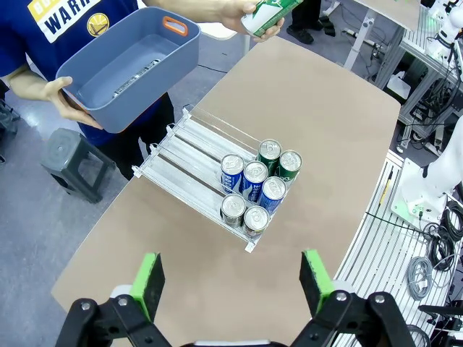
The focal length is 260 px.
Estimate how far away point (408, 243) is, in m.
0.755
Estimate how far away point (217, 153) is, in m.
0.716
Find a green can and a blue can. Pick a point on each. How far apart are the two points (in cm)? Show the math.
Green can: at (290, 164), depth ≈ 55.6 cm
Blue can: at (232, 164), depth ≈ 55.8 cm
Difference in the image plane ≈ 12.5 cm
Depth difference = 55.8 − 55.6 = 0.2 cm
Total distance = √(difference in the image plane² + depth difference²) = √(12.5² + 0.2²) = 12.5 cm
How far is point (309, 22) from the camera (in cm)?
214.7
